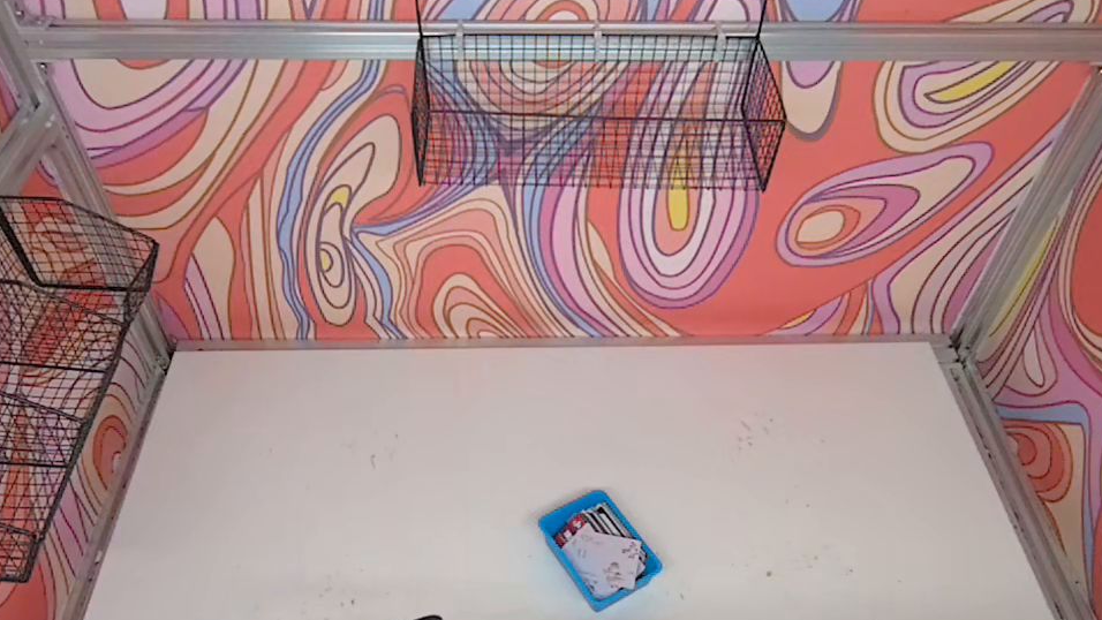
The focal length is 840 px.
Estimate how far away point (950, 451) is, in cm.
113.7
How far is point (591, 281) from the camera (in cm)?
121.8
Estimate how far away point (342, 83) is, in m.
0.99
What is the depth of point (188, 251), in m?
1.16
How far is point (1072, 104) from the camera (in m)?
1.01
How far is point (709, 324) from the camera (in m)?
1.27
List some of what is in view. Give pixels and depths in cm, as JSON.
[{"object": "blue plastic tray", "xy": [551, 526], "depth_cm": 100.7}, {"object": "stack of cards in tray", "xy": [597, 526], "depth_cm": 99.2}, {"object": "white VIP card", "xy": [611, 564], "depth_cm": 95.5}]
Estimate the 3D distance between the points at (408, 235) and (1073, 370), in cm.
86.7
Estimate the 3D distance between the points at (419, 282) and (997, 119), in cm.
76.9
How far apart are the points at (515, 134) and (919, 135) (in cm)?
50.1
